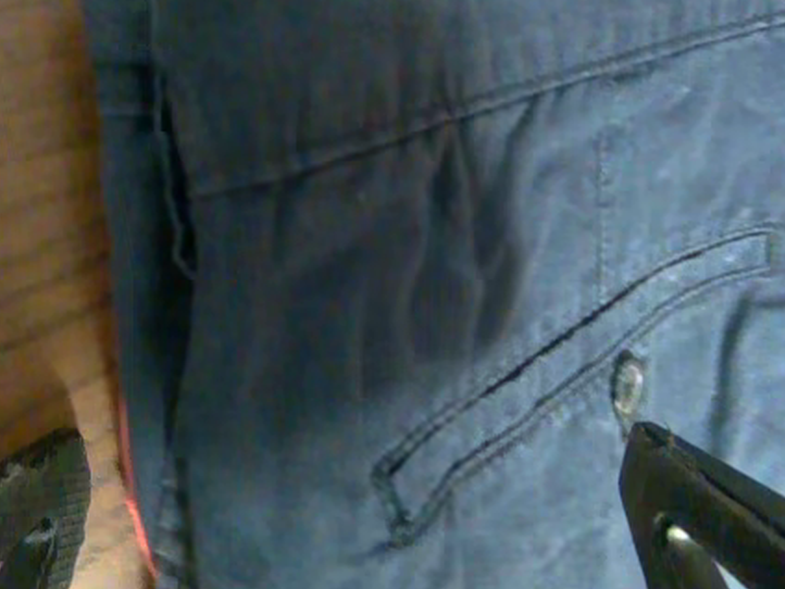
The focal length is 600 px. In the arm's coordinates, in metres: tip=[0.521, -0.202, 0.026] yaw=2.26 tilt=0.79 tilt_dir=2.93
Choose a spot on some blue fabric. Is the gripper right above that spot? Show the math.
Blue fabric: pixel (476, 162)
Spot straight below the gripper: (303, 456)
Offset right in the image: about 0.038 m
Offset up in the image: about 0.056 m
Image right, in the arm's axes = (cos(yaw), sin(yaw)) = (cos(2.26), sin(2.26)) = (-0.636, 0.772)
Image up, in the arm's axes = (-sin(yaw), cos(yaw)) = (-0.772, -0.636)
Move = offset right * image right + offset up * image up = 0.038 * (-0.636, 0.772) + 0.056 * (-0.772, -0.636) = (-0.067, -0.006) m
Goal = tip + move = (0.521, -0.202) + (-0.067, -0.006) = (0.454, -0.208) m
Distance to move = sqrt((-0.067)^2 + (-0.006)^2) = 0.067 m
Lined up (within 0.02 m)? 0.067 >= 0.02, so no
